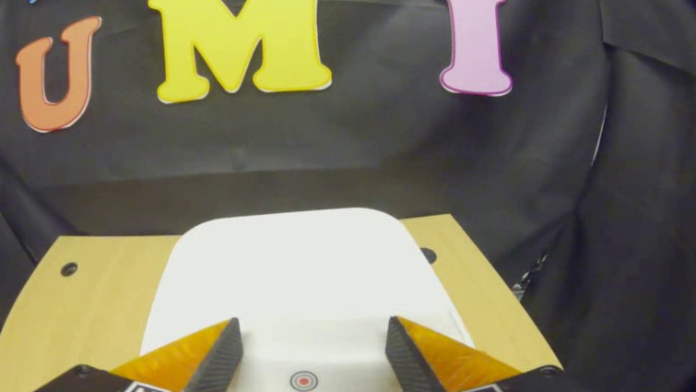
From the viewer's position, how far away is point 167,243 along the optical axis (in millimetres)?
596

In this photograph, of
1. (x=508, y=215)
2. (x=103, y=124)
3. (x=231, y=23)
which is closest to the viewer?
(x=231, y=23)

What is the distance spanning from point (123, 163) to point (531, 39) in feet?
3.18

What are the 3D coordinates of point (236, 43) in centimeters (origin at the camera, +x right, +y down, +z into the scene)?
(-19.4, -31.8, 44.3)

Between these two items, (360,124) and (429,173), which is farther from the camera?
(429,173)

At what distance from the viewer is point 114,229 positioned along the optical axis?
591mm

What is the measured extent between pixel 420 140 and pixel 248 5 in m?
0.46

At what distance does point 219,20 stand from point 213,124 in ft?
0.78

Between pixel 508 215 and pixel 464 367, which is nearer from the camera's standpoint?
pixel 464 367

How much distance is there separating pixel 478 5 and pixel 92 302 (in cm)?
104.9

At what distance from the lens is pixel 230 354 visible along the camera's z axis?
121 millimetres

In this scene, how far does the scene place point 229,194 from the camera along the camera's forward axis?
61.0cm

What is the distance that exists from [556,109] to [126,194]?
1.07 meters

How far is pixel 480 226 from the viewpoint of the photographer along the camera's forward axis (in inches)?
29.99

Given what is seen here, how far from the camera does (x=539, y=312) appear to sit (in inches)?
32.29

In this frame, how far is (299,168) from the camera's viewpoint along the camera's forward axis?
0.60 m

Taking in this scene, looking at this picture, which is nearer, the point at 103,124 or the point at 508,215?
the point at 103,124

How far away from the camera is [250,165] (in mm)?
583

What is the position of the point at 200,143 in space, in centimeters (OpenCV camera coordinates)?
(-29.8, -12.5, 54.2)

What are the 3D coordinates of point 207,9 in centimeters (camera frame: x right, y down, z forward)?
(-24.3, -39.4, 39.1)

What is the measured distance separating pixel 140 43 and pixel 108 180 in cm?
36.2

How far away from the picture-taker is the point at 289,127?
0.56 meters

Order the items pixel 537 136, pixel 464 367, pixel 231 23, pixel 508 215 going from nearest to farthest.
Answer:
pixel 464 367, pixel 231 23, pixel 537 136, pixel 508 215
